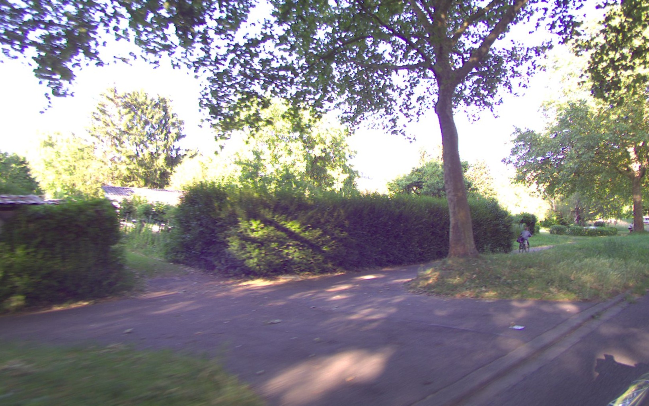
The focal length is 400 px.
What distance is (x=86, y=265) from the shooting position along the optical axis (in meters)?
8.92

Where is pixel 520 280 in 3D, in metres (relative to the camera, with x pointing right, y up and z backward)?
(4.05, -1.55, -8.40)

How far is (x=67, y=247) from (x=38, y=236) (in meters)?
0.65

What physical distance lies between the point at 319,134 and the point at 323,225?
3821 cm

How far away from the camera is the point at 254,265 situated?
11635 mm

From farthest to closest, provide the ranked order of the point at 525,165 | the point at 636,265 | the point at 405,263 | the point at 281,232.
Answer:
the point at 525,165, the point at 405,263, the point at 281,232, the point at 636,265

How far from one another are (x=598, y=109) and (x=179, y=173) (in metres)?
47.9

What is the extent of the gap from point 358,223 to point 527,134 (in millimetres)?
24674

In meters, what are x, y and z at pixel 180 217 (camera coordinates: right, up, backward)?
(-5.25, -0.51, -14.13)

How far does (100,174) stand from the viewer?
52.4m

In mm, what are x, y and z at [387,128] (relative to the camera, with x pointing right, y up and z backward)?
(2662, 3030, -17017)

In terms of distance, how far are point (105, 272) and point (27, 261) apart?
177 cm

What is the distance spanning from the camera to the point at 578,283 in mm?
7892

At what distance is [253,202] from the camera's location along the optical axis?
12147 mm

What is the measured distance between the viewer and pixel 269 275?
12.0 meters

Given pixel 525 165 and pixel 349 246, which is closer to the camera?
pixel 349 246

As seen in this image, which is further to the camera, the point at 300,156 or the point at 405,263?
the point at 300,156

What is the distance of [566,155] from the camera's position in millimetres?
31152

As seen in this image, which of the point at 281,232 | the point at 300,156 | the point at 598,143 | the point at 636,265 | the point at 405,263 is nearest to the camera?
the point at 636,265

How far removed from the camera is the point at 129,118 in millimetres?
59609

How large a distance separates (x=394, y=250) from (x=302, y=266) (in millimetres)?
4636

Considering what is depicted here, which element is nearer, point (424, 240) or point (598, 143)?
point (424, 240)

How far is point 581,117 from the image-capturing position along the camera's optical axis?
27.6m
